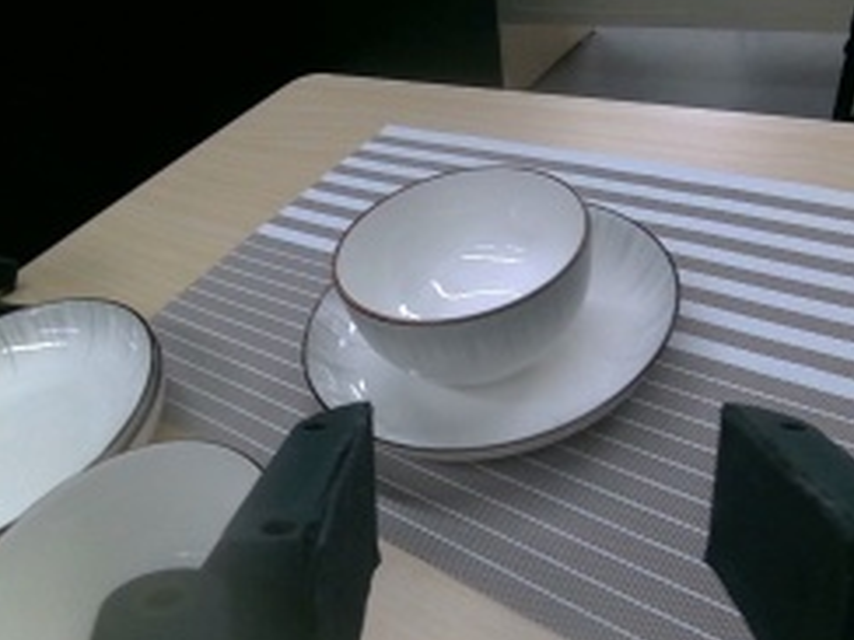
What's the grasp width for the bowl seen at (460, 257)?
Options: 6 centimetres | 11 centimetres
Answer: 11 centimetres
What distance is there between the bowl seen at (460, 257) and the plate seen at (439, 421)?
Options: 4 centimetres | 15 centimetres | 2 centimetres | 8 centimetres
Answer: 8 centimetres
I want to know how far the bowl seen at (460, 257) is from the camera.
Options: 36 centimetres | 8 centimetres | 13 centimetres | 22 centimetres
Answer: 36 centimetres
